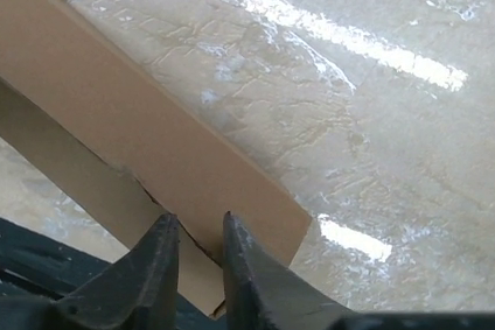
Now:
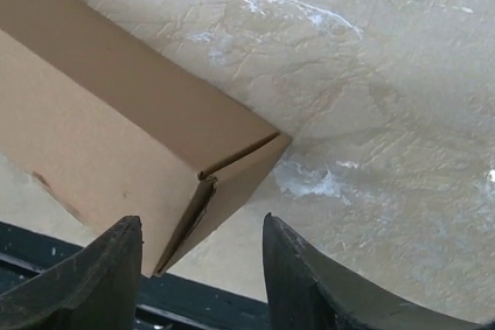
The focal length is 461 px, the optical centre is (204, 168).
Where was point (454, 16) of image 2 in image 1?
[424, 98]
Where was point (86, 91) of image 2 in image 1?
moved
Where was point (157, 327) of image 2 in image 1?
hidden
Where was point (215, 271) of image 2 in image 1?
hidden
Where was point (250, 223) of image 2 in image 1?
hidden
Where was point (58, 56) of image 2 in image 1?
moved
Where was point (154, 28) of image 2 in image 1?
[168, 27]
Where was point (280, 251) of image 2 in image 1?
on the gripper
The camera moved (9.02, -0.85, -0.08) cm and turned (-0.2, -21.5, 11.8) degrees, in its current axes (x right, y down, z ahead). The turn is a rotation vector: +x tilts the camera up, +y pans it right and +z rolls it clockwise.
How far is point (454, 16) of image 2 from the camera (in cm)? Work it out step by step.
Match in image 1: (424, 98)
Lens distortion: small
With the camera's turn undone = (424, 98) rotated by (0.2, 21.5, -11.8) degrees = (668, -4)
Parallax in x = 668 − 454 = 214 px
Pixels from centre = 668 − 204 = 464 px
Depth = (focal length × move right − pixels from centre × move ahead) / parallax = (461 × 9.02 − 464 × (-0.08)) / 214 = (4158.22 − (-37.12)) / 214 = 4195.34 / 214 = 19.6 cm
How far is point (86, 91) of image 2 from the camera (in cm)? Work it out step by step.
Match in image 1: it moved, so can't triangulate
Depth ≈ 17.7 cm
